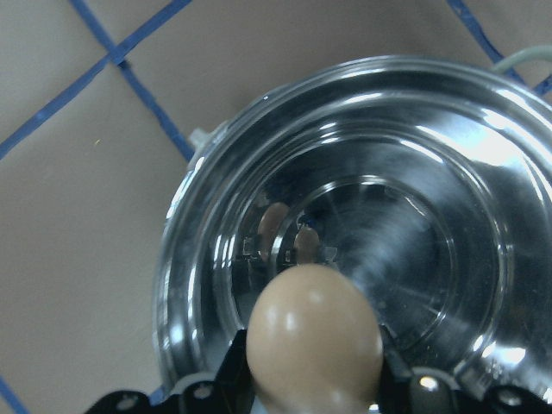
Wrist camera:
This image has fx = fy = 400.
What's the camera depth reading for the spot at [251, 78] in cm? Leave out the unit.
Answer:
31
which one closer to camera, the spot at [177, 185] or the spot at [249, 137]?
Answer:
spot at [249, 137]
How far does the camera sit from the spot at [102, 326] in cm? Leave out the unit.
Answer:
32
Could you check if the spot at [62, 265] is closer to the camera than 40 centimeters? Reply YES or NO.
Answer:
YES
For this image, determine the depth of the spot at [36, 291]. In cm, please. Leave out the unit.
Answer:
32
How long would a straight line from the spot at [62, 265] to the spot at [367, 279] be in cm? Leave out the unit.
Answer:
24
